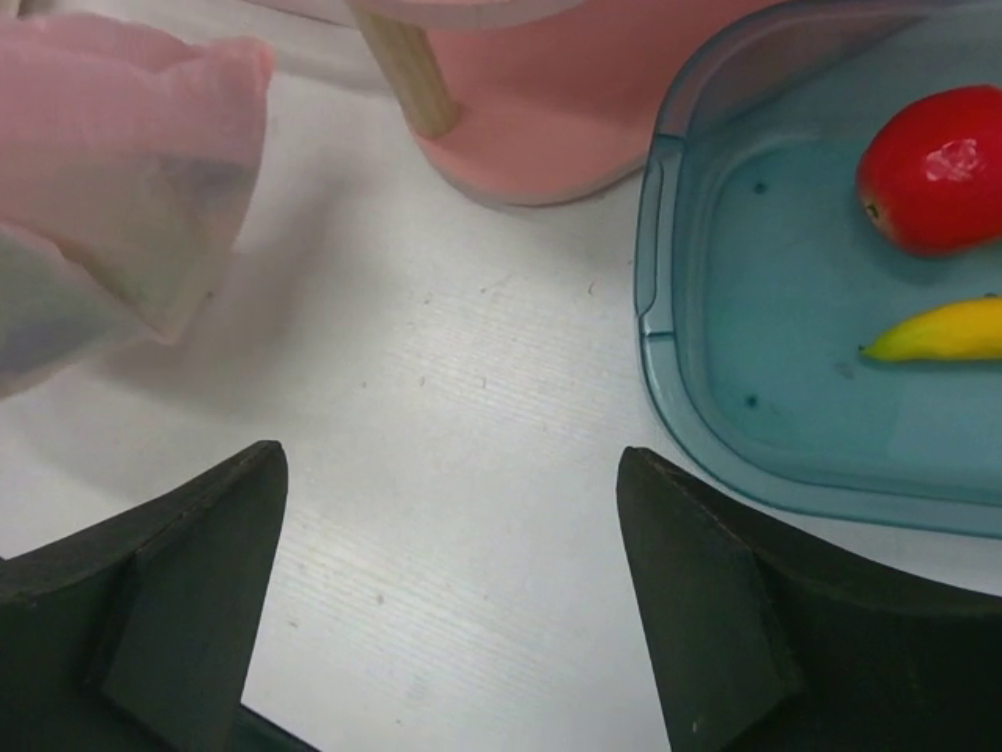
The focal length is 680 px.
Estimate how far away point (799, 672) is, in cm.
7.1
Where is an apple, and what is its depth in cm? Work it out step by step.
Pixel: (958, 163)
Opposite edges: (924, 99), (985, 241)
Span in pixels = √((985 − 924)² + (241 − 99)²) = 155 px
Real span ≈ 7.5 cm
Depth = focal length × real span / span in pixels = 680 × 7.5 / 155 = 32.9 cm
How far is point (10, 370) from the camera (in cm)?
29.7
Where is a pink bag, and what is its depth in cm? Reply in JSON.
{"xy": [32, 149], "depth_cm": 26.6}
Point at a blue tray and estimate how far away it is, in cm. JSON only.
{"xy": [973, 447], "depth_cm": 35.1}
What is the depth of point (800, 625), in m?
0.071
